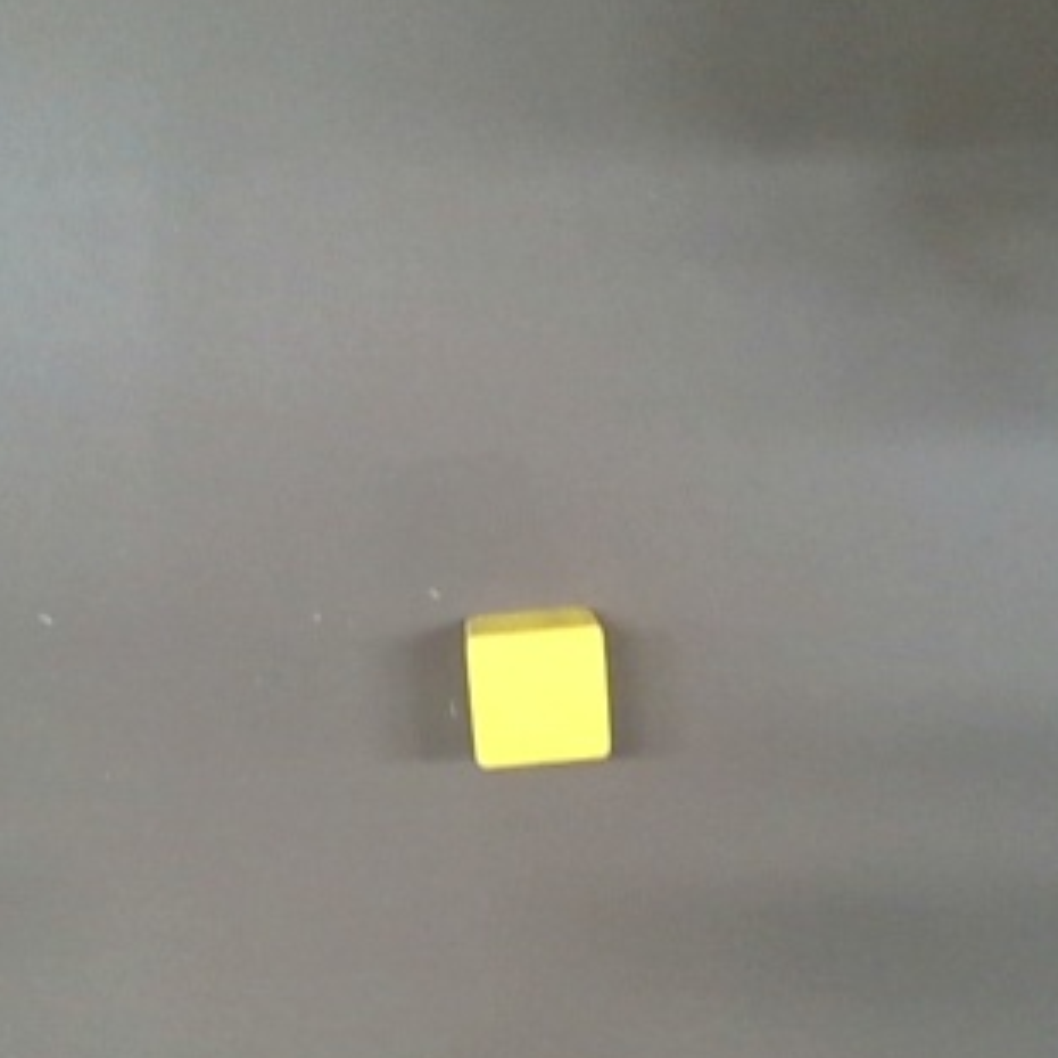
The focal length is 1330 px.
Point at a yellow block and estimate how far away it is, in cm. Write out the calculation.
Position in the image: (534, 660)
Endpoints: (468, 694), (604, 682)
Size in pixels = sqrt((604 - 468)^2 + (694 - 682)^2) = 137 px
Physical size ≈ 4.7 cm
Distance = focal length * physical size / size in pixels = 1330 * 4.7 / 137 = 45.6 cm
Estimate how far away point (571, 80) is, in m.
0.47
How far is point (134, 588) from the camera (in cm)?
52.0
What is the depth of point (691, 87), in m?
0.47
